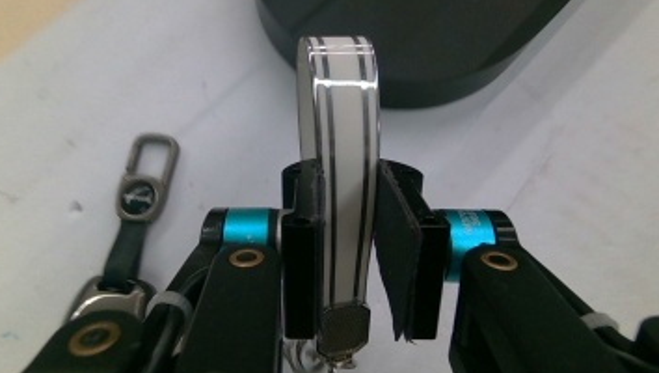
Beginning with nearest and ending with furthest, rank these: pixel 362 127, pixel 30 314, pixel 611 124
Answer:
pixel 362 127
pixel 30 314
pixel 611 124

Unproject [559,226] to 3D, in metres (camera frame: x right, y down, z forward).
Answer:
(0.104, 0.018, 0.189)

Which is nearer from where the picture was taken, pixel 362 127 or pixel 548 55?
pixel 362 127

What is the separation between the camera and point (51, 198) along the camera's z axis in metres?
0.18

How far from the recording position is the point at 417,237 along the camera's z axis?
0.08 metres

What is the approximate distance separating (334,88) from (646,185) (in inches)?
7.06

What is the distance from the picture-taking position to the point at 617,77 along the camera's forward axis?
0.21m

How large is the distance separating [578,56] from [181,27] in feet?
0.68

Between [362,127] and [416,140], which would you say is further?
[416,140]

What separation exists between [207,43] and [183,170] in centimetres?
7.0

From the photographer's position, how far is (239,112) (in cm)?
19.7

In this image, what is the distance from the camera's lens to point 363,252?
113mm

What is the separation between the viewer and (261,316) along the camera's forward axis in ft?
0.19

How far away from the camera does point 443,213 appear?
0.285ft

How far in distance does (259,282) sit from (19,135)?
0.19 m

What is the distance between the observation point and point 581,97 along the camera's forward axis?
0.21 metres

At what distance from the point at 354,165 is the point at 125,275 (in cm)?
11.5

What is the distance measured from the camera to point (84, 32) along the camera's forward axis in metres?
0.21

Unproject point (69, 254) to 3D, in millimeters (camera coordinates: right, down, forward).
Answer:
(-117, 31, 176)

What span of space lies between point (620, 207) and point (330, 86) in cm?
16.8

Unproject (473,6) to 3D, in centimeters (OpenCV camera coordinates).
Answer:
(7.7, -9.6, 21.6)

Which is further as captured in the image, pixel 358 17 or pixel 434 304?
pixel 358 17

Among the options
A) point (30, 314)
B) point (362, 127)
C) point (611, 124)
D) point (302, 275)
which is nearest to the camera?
point (302, 275)
